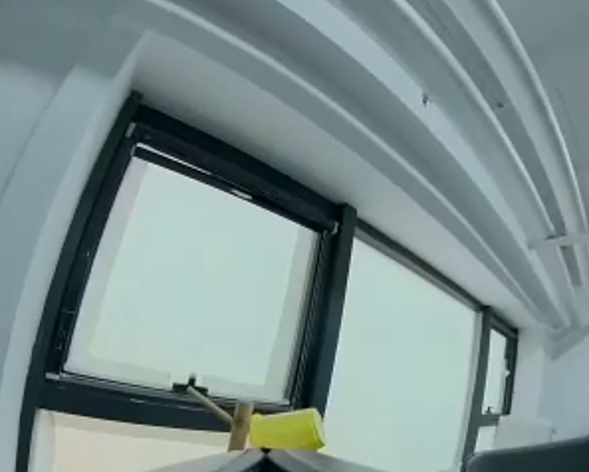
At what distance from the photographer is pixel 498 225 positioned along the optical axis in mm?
1572

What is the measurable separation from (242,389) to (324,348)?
33.6 centimetres

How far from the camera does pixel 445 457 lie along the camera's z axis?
161.2 centimetres

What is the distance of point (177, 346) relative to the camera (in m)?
0.854

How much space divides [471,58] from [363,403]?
4.574 feet

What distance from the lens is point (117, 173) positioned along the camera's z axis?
2.615 ft

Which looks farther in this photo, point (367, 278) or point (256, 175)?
point (367, 278)

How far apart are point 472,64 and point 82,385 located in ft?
4.813

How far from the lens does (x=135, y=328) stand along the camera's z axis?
795 mm

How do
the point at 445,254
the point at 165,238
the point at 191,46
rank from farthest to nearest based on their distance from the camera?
the point at 445,254
the point at 165,238
the point at 191,46

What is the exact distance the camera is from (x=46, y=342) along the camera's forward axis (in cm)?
55.5

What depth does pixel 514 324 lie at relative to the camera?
8.340 feet

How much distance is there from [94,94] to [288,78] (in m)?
0.558

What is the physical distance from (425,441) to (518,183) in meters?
1.507

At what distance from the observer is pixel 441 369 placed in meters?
1.711

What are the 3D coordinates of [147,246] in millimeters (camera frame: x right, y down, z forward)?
(-457, 22, 877)

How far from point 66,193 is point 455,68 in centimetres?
109.3

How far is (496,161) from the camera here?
1142 mm

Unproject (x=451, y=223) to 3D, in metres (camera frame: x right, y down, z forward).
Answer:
(0.737, -0.080, 1.371)

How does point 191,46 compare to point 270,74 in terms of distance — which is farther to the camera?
point 270,74

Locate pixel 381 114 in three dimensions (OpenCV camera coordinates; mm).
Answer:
(330, -468, 1131)

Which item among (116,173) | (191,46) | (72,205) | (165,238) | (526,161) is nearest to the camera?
(72,205)

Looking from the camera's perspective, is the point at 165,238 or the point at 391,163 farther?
the point at 391,163
